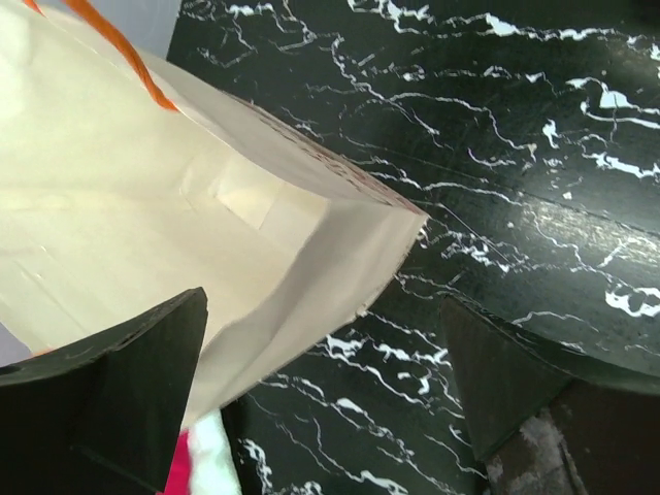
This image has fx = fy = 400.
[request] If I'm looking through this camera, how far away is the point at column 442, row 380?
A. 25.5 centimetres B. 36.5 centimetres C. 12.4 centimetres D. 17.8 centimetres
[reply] B
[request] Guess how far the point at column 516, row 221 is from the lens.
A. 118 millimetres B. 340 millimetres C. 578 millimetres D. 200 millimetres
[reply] B
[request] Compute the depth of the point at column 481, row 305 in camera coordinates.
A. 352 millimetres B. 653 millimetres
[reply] A
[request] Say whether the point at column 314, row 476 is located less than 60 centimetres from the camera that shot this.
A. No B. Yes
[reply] B
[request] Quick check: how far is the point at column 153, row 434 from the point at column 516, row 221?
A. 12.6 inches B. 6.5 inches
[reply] A
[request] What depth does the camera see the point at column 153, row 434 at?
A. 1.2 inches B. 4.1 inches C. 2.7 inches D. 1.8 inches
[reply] B
